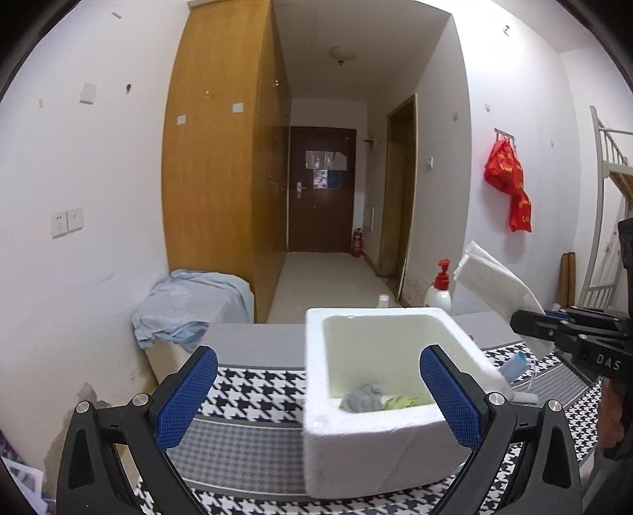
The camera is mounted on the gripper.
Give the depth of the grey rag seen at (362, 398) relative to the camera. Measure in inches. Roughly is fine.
11 in

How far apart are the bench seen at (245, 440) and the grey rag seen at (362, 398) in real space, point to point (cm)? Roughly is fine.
17 cm

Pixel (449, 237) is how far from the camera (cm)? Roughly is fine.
146 cm

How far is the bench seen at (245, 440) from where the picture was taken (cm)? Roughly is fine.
26 cm

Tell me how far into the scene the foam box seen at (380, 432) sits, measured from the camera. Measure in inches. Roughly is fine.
5 in

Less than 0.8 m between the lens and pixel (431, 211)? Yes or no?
No

